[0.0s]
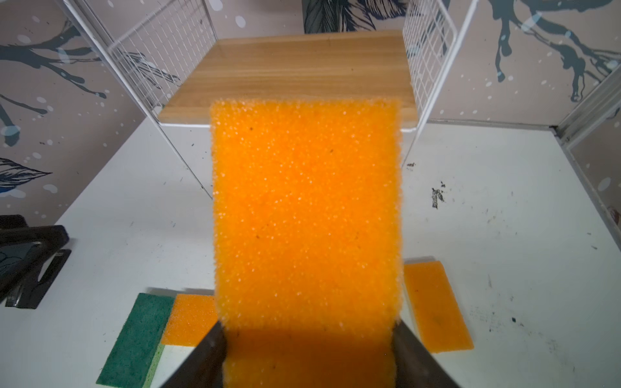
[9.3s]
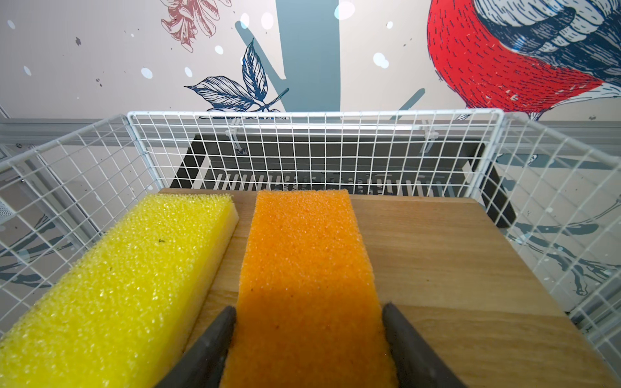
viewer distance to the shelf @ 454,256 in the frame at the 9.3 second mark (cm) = 14.5
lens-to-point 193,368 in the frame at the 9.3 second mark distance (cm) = 6.2
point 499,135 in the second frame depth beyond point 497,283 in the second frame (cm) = 3.4
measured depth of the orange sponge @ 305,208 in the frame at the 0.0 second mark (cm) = 7.7
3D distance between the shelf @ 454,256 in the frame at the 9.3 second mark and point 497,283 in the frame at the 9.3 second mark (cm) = 2.5
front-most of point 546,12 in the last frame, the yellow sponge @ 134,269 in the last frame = yellow sponge @ 134,269 in the last frame
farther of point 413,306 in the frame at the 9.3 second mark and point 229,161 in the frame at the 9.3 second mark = point 229,161 in the frame at the 9.3 second mark
